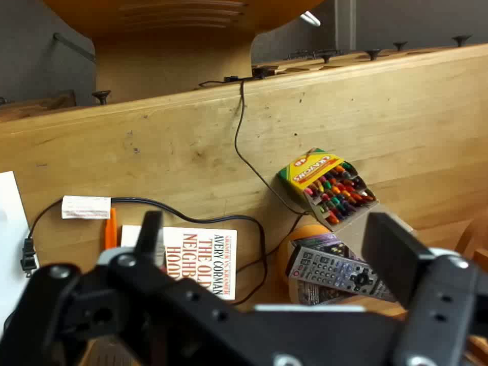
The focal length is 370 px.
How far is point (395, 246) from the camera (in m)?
0.14
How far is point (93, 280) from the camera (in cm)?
11.3
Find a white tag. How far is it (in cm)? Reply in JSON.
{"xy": [80, 207], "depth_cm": 52.0}
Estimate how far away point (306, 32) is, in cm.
133.4
